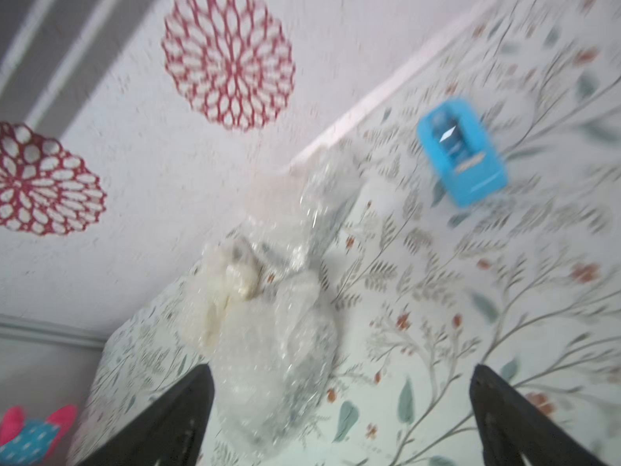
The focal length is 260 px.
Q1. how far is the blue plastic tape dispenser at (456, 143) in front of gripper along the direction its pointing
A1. 20.1 cm

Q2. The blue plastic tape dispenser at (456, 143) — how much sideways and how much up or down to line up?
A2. 10.8 cm to the right and 4.5 cm up

